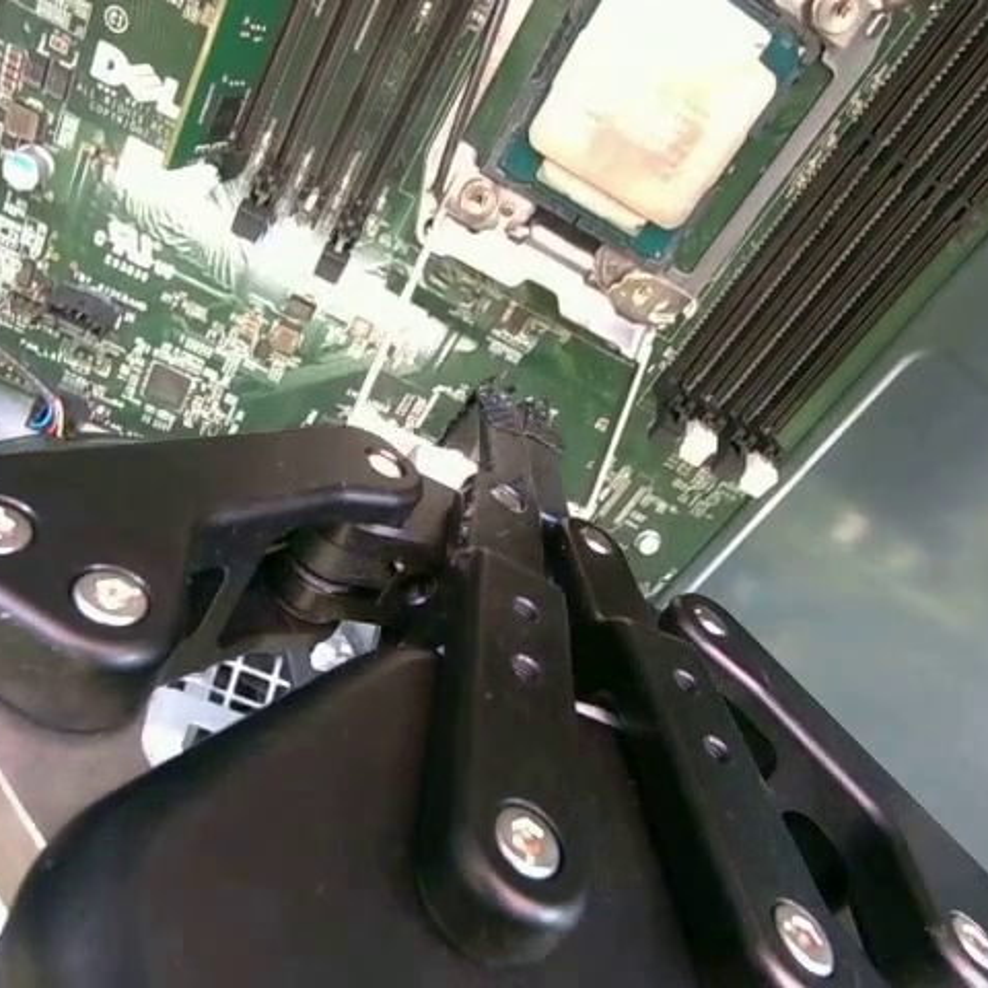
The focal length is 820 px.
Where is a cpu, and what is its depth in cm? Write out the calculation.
Location: (653, 122)
Opposite edges: (571, 49), (734, 157)
Apparent size = √((734 − 571)² + (157 − 49)²) = 196 px
Physical size ≈ 4.3 cm
Distance = focal length × physical size ÷ apparent size = 820 × 4.3 ÷ 196 = 18.0 cm
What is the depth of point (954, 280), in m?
0.202
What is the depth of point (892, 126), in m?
0.183
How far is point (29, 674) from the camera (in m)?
0.065
